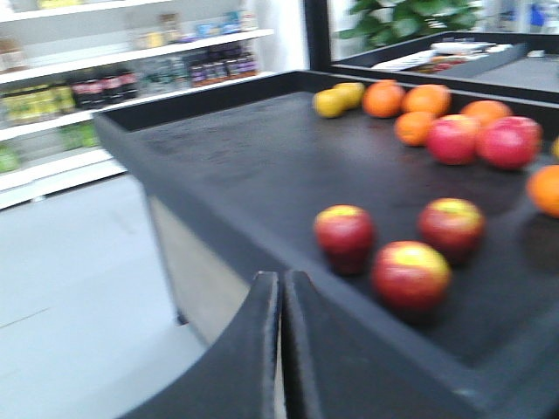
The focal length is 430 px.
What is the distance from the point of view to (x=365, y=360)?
7.5 cm

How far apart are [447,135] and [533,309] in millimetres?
403

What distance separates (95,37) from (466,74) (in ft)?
8.301

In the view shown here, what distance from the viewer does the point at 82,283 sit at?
6.026 ft

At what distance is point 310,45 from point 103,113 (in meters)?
0.725

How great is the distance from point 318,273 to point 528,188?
1.561 ft

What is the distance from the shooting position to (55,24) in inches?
111.95

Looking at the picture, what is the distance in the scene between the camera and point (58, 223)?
2.379 meters

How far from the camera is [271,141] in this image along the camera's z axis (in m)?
1.081

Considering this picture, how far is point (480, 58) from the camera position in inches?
58.65

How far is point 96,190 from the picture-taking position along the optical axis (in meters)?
2.743

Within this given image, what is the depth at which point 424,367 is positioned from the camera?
0.337 m

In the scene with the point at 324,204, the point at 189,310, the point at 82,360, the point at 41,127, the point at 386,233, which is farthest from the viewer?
the point at 41,127

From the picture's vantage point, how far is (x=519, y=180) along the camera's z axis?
76.1cm

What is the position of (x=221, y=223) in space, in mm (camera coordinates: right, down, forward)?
(-78, 39, 611)

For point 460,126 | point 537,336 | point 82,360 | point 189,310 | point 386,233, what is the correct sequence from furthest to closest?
point 82,360 → point 189,310 → point 460,126 → point 386,233 → point 537,336

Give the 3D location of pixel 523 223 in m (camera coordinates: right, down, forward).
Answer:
(0.360, 0.040, 0.635)

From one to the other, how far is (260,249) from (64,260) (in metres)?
1.797

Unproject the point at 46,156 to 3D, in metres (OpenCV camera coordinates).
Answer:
(-1.559, -0.269, 2.963)

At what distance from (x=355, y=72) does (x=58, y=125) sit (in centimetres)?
204.8

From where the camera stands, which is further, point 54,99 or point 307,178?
point 54,99

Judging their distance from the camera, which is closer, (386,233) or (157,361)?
(386,233)

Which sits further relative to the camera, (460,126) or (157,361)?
(157,361)
